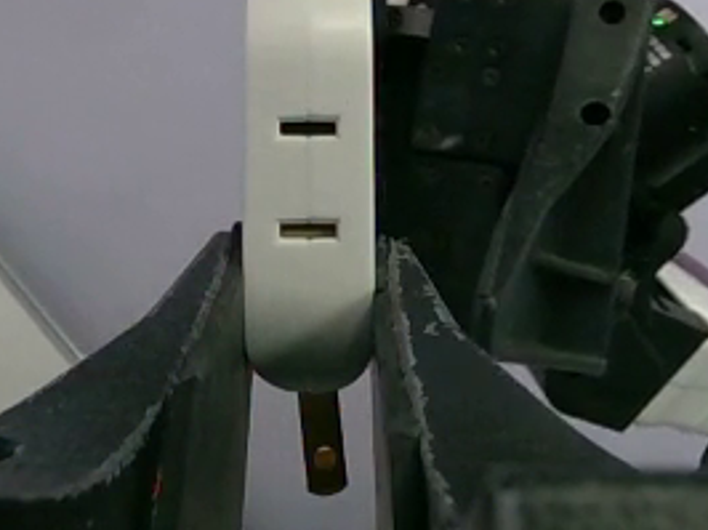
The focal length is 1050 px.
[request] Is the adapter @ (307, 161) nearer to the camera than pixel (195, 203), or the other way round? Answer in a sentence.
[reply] Of the adapter @ (307, 161) and pixel (195, 203), the one nearer the lens is the adapter @ (307, 161).
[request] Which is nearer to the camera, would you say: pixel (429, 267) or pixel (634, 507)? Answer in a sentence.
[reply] Measured from the camera, the closer of pixel (429, 267) and pixel (634, 507) is pixel (634, 507).
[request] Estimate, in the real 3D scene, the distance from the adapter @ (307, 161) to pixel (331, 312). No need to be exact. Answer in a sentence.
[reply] As the crow flies, the adapter @ (307, 161) to pixel (331, 312) is 25 millimetres.
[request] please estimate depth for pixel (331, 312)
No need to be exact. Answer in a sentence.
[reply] The estimated depth of pixel (331, 312) from the camera is 113 millimetres.
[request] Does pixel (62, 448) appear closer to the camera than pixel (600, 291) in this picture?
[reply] Yes.
